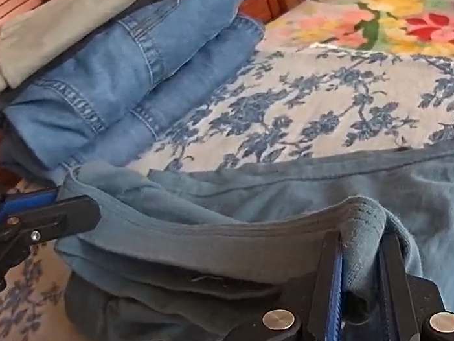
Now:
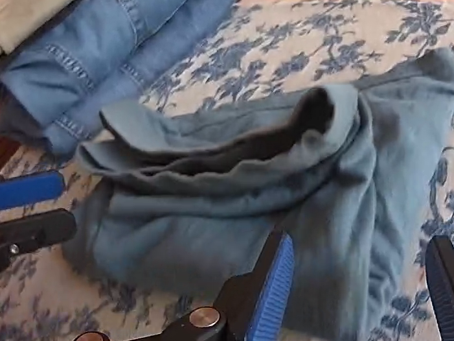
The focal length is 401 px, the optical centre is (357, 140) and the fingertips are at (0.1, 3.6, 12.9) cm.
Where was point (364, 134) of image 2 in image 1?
[410, 219]
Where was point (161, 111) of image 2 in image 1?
[177, 165]
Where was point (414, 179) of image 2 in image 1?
out of view
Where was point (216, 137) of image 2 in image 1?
[243, 206]
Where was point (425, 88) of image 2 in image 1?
out of view
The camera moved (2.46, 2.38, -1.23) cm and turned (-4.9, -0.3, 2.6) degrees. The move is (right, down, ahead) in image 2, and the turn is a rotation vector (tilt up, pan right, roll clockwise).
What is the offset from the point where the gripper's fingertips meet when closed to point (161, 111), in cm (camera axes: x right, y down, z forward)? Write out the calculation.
Same point in image 1: (177, 165)
Lens distortion: too large to triangulate
Estimated depth ≈ 30.5 cm
Right of the camera ≈ -16.3 cm
Down from the camera ≈ -2.4 cm
From the fingertips = (right, down, depth) − fingertips = (-16.3, -2.4, 30.5) − (0.1, 3.6, 12.9) = (-16.4, -6.0, 17.6) cm
Between the fingers? no
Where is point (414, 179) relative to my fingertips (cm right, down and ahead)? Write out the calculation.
Same point in image 1: out of view, so can't triangulate
Estimated depth ≈ 18.2 cm
Right of the camera = (x − centre x) × depth ÷ focal length = (414 − 357) × 18.2 ÷ 401 = 2.6 cm
Down from the camera = (y − centre y) × depth ÷ focal length = (179 − 140) × 18.2 ÷ 401 = 1.8 cm
From the fingertips = (right, down, depth) − fingertips = (2.6, 1.8, 18.2) − (0.1, 3.6, 12.9) = (2.5, -1.8, 5.3) cm
Between the fingers? no
